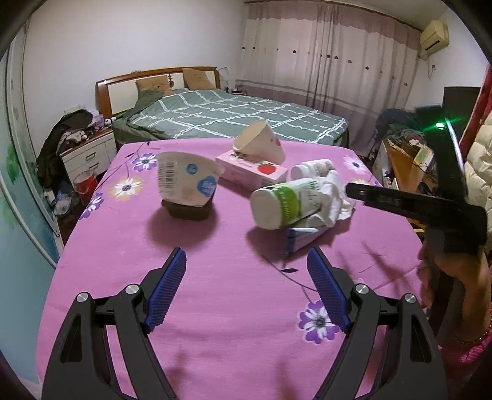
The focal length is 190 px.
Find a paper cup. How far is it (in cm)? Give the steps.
Location: (257, 141)
Opposite edges: (257, 156), (268, 124)
Apparent size = √((268 − 257)² + (156 − 124)²) = 34 px
Actual size ≈ 6.1 cm
Distance from the camera = focal length × actual size / apparent size = 190 × 6.1 / 34 = 34.1 cm
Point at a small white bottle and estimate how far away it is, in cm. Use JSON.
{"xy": [315, 168], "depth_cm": 31.8}
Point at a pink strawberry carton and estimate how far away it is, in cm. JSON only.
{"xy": [251, 172], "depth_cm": 29.6}
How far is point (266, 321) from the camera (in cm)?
15.6
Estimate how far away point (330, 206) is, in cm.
24.0
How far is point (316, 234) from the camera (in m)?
0.230
